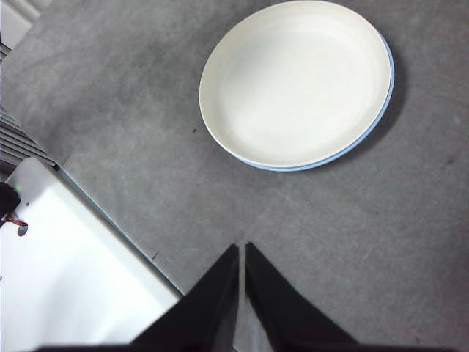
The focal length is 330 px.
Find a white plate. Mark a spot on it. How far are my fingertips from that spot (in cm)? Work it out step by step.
Where the fingertips would meet: at (242, 254), depth ≈ 12.3 cm
White plate: at (297, 81), depth ≈ 38.2 cm
Forward = object depth − fingertip depth = 38.2 − 12.3 = 25.9 cm
Right of the fingertips ≈ 6.5 cm
Down from the fingertips ≈ -13.7 cm
Distance = √(forward² + right² + down²) = √(25.9² + 6.5² + (-13.7)²) = 30.0 cm
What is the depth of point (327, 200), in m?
0.327
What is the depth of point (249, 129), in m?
0.379
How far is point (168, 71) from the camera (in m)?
0.470
